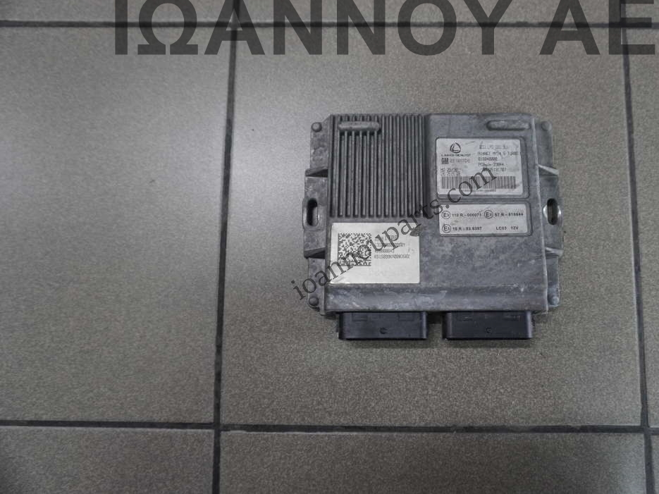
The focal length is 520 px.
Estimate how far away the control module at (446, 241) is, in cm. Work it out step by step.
Edges: (301, 220), (561, 220)
Real size: about 20.0 cm
Size in pixels = 561 - 301 = 260 px
Distance = focal length * real size / size in pixels = 520 * 20.0 / 260 = 40.0 cm
